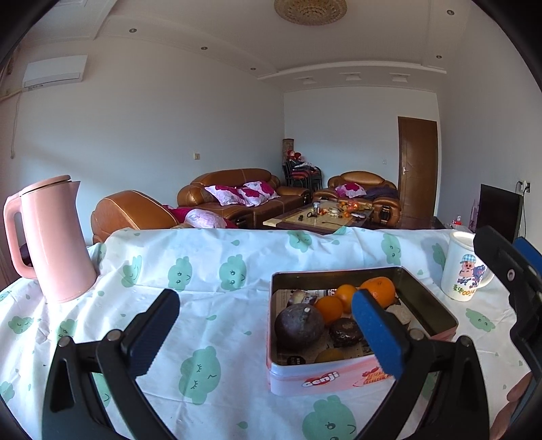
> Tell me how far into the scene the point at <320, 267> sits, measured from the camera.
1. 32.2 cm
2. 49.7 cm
1.
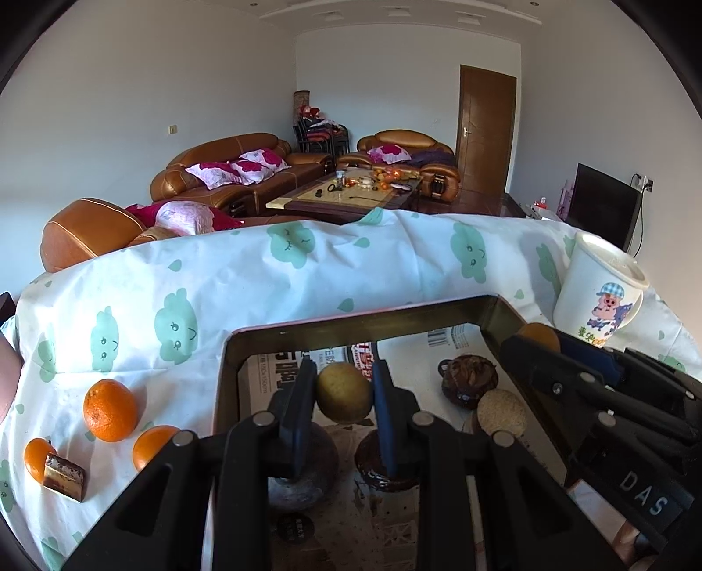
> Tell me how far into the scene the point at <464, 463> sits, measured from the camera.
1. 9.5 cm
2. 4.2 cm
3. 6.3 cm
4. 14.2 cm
3.
